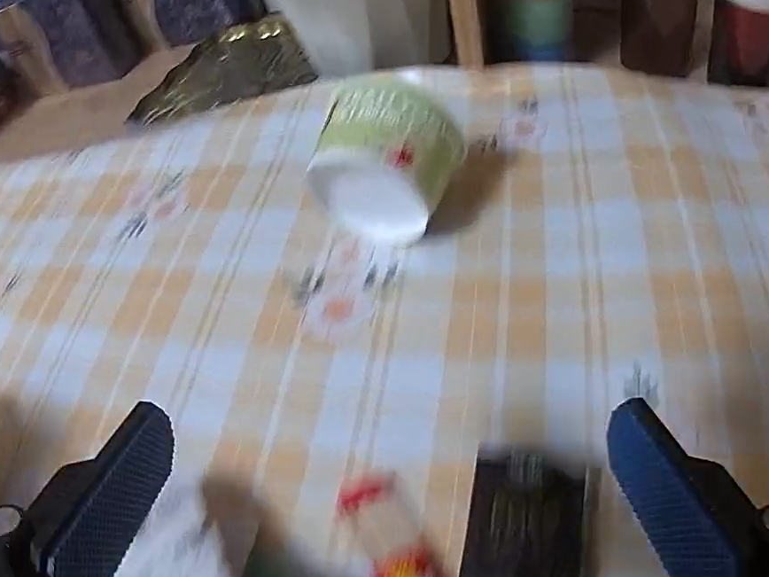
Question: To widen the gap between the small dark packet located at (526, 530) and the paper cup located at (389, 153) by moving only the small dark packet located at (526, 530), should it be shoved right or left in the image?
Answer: right

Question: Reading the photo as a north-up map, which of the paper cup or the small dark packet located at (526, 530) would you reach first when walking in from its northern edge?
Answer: the paper cup

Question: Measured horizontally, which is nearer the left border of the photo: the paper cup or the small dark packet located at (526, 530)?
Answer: the paper cup

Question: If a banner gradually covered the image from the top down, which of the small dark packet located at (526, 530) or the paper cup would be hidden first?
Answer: the paper cup

